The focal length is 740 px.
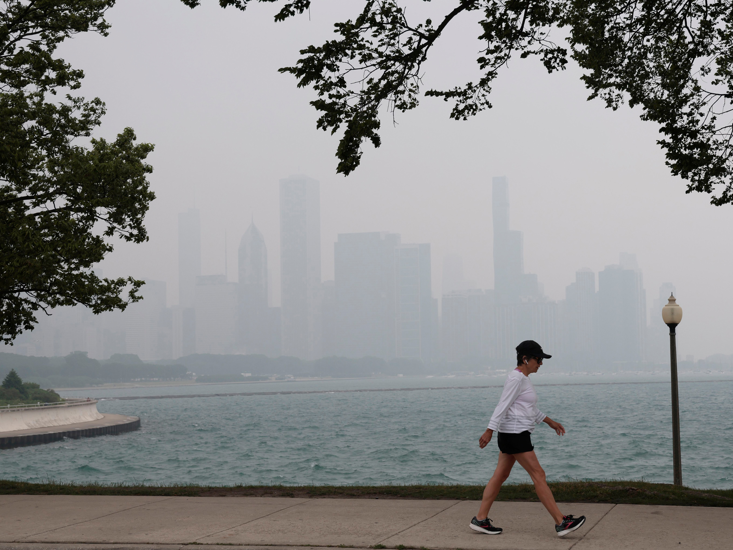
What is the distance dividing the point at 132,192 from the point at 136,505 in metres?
7.83

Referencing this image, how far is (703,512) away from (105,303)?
12.8 m

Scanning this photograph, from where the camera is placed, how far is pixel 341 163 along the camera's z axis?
31.4ft

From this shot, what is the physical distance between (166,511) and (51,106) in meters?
10.9

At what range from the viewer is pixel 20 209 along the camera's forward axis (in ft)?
53.3

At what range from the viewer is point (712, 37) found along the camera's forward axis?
41.1 ft

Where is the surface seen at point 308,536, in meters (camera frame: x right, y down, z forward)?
(-0.62, 2.80, 7.96)

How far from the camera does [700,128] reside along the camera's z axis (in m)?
11.9

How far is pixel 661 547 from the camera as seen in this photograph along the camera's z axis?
7.03m

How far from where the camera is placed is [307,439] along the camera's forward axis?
66779 mm

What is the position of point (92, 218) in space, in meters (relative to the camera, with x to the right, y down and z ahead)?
(-6.04, -1.24, 16.44)

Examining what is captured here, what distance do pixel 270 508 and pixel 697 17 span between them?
1035 centimetres

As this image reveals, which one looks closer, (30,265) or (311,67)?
(311,67)

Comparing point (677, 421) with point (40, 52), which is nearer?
point (677, 421)

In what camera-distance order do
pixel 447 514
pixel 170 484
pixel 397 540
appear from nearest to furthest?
pixel 397 540, pixel 447 514, pixel 170 484

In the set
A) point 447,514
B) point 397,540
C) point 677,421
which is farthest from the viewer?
point 677,421

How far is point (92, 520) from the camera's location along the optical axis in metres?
9.30

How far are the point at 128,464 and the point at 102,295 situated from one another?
37.3 m

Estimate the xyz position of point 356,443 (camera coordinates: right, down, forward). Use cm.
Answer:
(-83, 1361, 6001)

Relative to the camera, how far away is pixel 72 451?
2414 inches

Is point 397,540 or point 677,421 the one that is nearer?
point 397,540

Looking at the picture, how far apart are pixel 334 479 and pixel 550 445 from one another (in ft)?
64.6

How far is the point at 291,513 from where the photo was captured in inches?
371
